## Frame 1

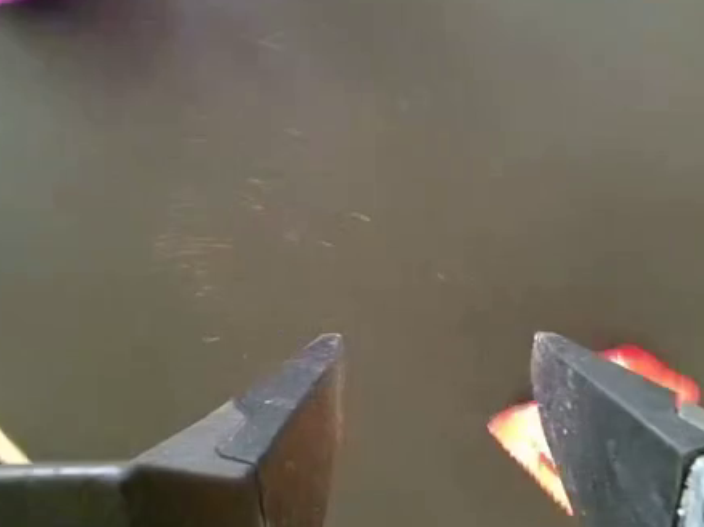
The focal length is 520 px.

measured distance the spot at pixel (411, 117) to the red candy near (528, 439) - 16 cm.
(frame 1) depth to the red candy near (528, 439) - 23 cm.
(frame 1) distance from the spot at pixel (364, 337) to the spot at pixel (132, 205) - 17 cm.
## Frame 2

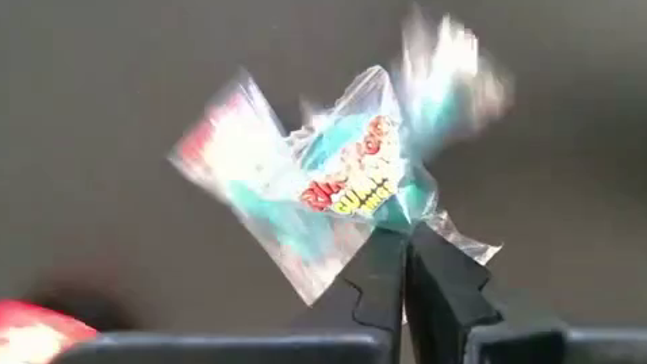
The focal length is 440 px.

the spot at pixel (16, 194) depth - 18 cm.
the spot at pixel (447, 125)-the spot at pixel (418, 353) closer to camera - The spot at pixel (418, 353).
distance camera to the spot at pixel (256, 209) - 16 cm.
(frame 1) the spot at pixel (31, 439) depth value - 38 cm.
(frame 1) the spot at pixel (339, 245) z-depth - 27 cm.
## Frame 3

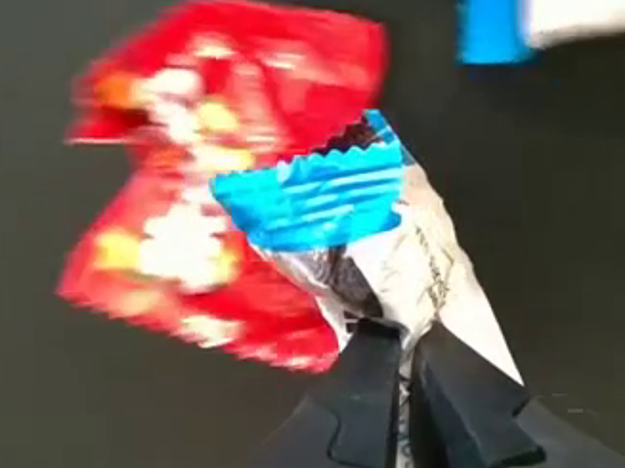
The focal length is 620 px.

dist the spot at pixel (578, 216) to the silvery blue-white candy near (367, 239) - 5 cm.
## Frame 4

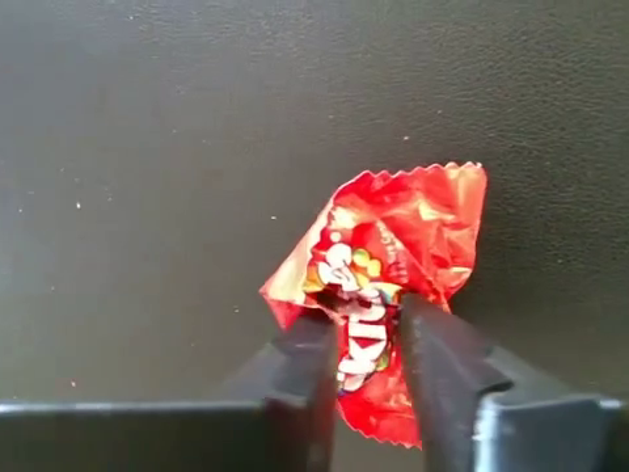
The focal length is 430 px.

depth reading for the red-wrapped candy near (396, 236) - 9 cm.
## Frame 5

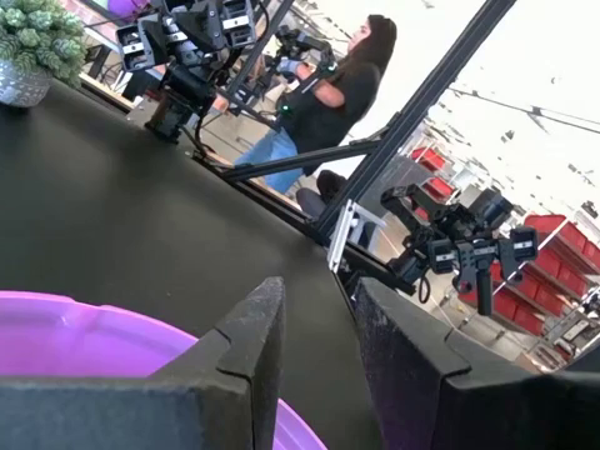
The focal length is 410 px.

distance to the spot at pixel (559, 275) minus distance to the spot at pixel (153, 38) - 368 cm.
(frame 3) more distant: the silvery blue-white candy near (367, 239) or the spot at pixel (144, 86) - The spot at pixel (144, 86).
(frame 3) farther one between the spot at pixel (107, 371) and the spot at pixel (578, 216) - The spot at pixel (107, 371).
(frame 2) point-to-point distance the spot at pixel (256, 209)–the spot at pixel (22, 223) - 10 cm.
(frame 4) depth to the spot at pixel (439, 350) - 7 cm.
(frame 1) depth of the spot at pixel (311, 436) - 8 cm.
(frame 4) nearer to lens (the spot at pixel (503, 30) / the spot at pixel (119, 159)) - The spot at pixel (503, 30).
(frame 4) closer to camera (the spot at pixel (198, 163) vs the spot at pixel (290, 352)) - The spot at pixel (290, 352).
